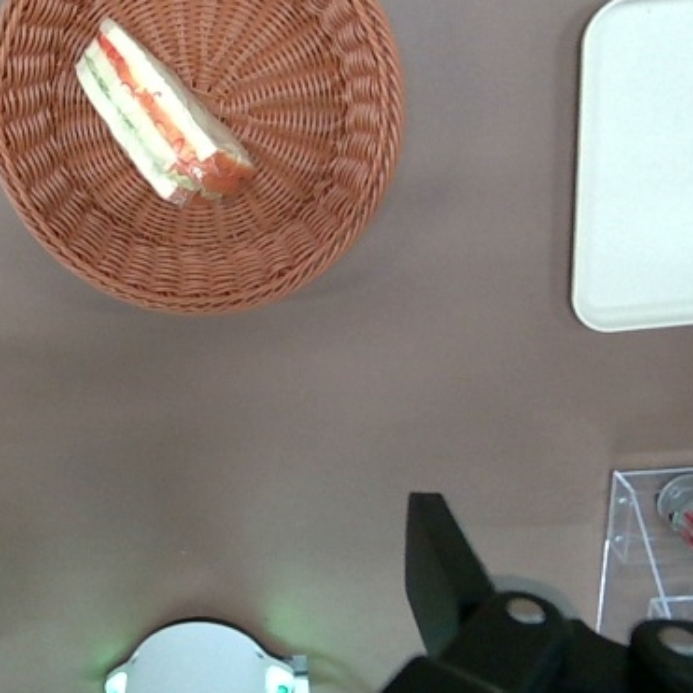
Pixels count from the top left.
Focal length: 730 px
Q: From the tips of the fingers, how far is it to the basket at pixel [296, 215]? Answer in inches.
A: roughly 16.3 inches
